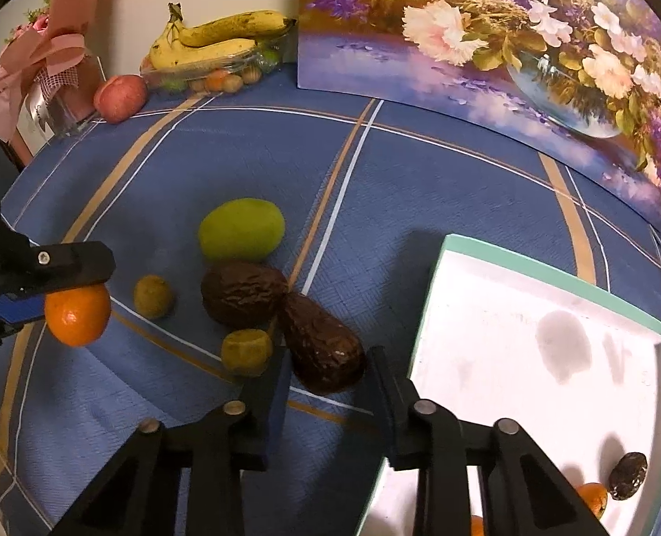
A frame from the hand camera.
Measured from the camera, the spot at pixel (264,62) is 0.279 m away.
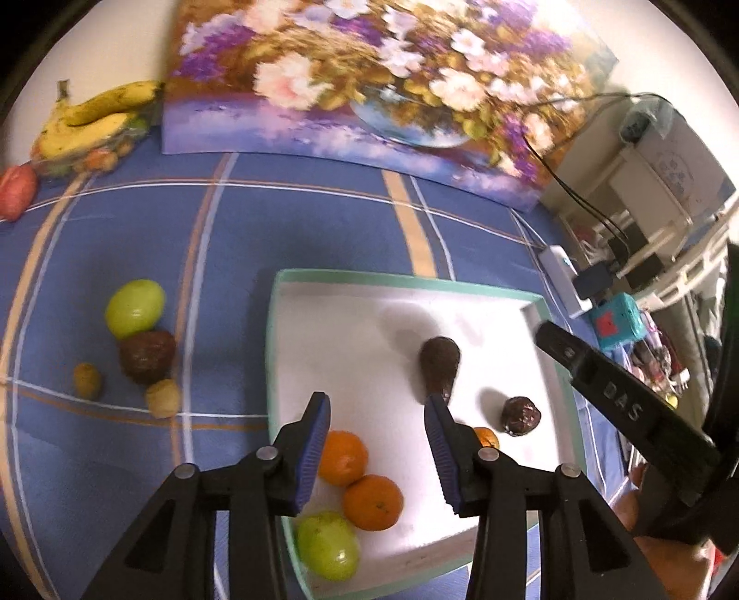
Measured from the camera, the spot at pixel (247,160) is 0.265 m away.
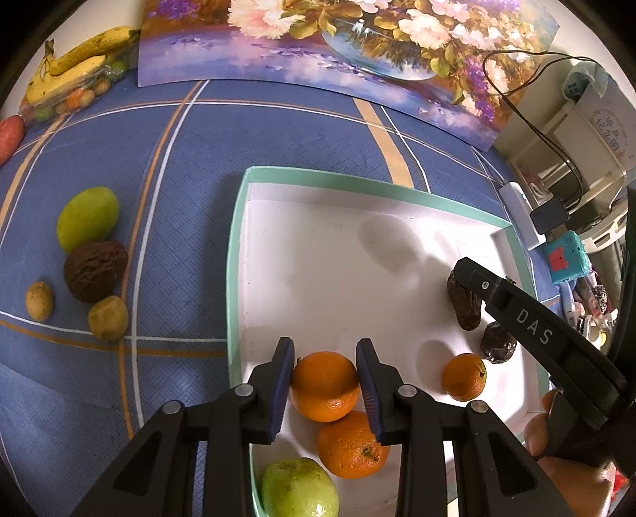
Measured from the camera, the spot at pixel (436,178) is 0.234 m away.
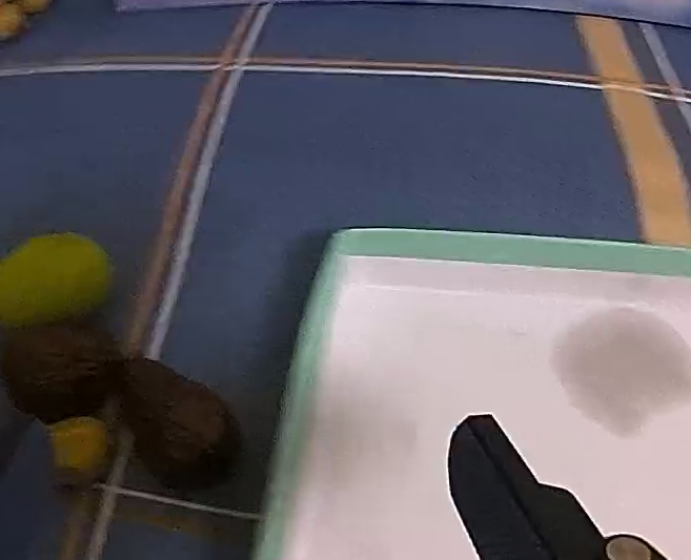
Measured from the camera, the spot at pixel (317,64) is 0.326 m away.
